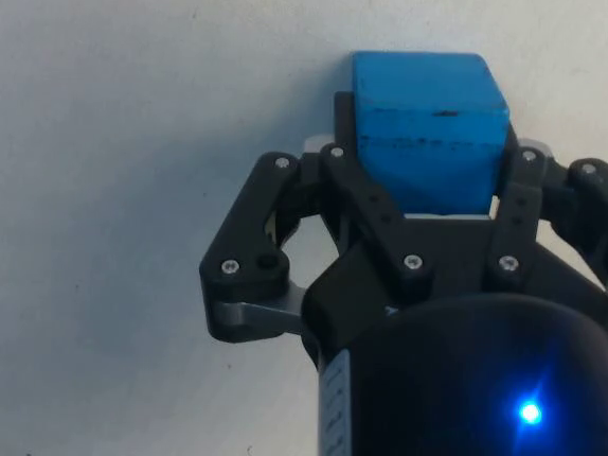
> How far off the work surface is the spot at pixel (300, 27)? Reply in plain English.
Relative to the work surface, the height of the spot at pixel (300, 27) is 0.0 cm.
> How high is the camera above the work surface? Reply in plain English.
The lens's height over the work surface is 24.4 cm.
